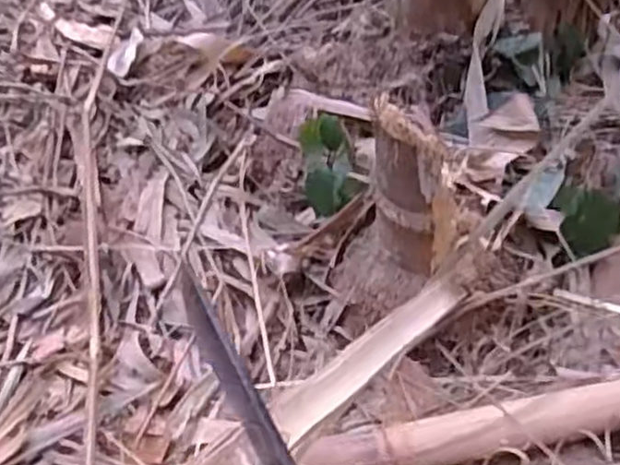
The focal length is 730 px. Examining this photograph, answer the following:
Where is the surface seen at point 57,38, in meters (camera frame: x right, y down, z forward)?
(-0.448, -0.346, 1.312)

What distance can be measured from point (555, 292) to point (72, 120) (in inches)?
29.54

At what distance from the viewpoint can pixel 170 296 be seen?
0.91 m

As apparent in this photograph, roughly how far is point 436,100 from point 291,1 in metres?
0.44

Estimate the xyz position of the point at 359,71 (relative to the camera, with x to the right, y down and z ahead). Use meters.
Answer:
(0.070, -0.227, 1.019)

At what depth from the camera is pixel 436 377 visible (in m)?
0.77

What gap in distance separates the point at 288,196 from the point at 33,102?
0.48 m

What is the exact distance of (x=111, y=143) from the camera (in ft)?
3.75

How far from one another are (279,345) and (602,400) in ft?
1.14

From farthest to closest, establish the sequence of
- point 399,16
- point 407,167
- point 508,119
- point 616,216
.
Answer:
1. point 399,16
2. point 508,119
3. point 616,216
4. point 407,167

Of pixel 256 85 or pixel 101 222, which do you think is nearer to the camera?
pixel 101 222

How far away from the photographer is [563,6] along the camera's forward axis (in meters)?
0.93

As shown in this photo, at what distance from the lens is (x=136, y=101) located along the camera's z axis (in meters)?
1.22

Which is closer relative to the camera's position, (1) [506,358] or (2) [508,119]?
(1) [506,358]

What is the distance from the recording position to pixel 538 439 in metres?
0.67

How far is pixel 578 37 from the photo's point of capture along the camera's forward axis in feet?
3.10

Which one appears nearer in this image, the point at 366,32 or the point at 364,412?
the point at 364,412

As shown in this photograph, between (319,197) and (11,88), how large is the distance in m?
0.62

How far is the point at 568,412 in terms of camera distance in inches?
26.48

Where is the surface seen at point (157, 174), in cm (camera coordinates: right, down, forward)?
(-22.0, -8.4, 106.3)

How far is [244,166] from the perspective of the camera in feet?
3.41

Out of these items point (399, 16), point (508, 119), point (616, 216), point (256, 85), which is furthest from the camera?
point (256, 85)

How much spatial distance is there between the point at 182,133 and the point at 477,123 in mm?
489
